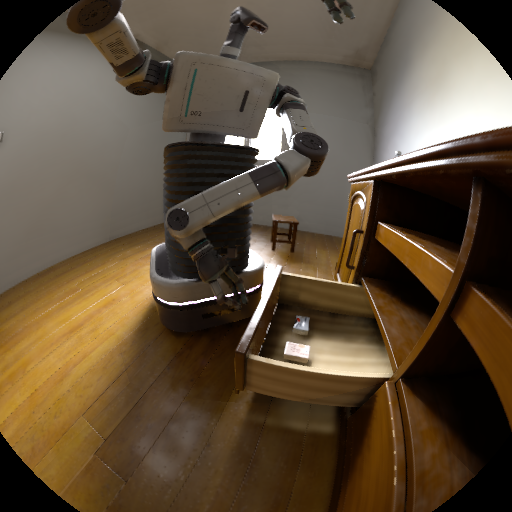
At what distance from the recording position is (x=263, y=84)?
0.428m

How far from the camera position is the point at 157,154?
2020 millimetres

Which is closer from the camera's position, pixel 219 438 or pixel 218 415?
pixel 219 438

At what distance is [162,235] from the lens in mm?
1894

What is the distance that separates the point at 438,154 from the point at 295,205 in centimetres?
230.9

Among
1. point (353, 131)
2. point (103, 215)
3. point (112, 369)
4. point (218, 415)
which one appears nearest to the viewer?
point (218, 415)

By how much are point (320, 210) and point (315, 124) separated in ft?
3.846

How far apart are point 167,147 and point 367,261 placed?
2.508ft

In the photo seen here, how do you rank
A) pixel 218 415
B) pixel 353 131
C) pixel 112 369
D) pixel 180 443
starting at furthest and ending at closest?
pixel 353 131, pixel 112 369, pixel 218 415, pixel 180 443

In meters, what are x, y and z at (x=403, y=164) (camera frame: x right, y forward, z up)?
(0.313, 0.277, 0.194)

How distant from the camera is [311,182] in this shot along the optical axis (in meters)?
2.221

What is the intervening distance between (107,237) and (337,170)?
9.361 ft

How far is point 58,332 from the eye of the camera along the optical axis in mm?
461

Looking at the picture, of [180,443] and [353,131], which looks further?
[353,131]

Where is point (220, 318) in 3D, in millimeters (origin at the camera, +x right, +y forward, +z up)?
(-138, 690, -242)

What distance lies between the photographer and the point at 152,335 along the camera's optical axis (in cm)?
63.0

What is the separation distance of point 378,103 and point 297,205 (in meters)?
1.819

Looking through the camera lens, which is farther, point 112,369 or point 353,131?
point 353,131

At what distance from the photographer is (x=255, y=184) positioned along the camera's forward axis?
14.87 inches

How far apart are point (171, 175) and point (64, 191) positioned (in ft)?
5.255

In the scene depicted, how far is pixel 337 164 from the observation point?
2037mm

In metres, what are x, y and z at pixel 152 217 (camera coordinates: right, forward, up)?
(-1.411, 2.250, 0.525)

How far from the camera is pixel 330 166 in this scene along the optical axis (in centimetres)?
207.4
